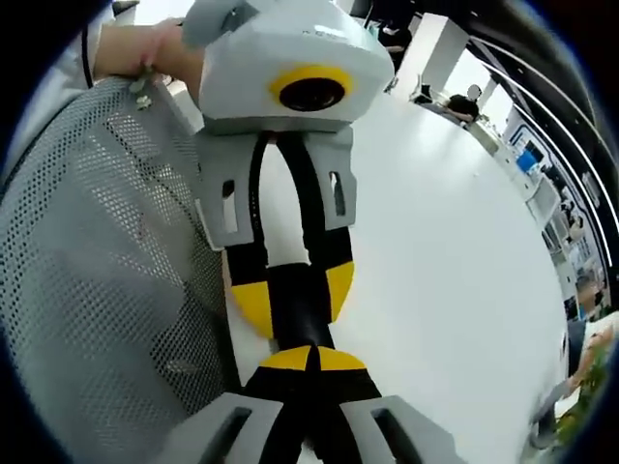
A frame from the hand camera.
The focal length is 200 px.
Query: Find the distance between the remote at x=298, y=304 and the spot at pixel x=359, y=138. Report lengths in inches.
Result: 11.4 in
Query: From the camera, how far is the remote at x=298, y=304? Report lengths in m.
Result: 0.139 m
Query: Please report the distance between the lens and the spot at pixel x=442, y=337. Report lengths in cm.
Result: 16.0 cm
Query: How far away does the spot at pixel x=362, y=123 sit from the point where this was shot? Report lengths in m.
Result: 0.341 m
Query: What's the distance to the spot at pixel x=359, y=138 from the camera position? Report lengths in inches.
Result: 11.8 in
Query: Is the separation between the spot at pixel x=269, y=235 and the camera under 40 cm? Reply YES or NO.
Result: YES
